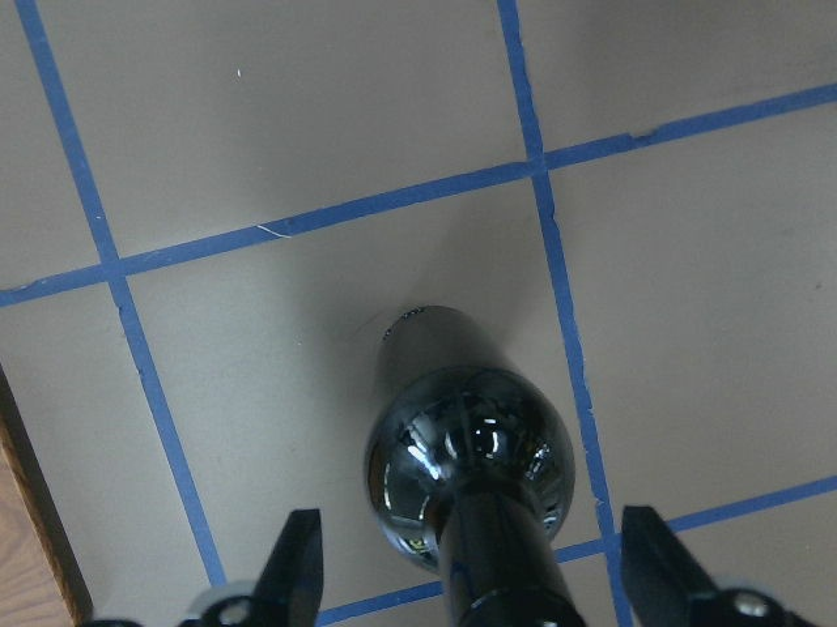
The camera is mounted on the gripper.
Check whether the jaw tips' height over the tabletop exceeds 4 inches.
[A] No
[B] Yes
B
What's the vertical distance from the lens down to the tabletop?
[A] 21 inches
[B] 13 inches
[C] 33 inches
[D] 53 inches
B
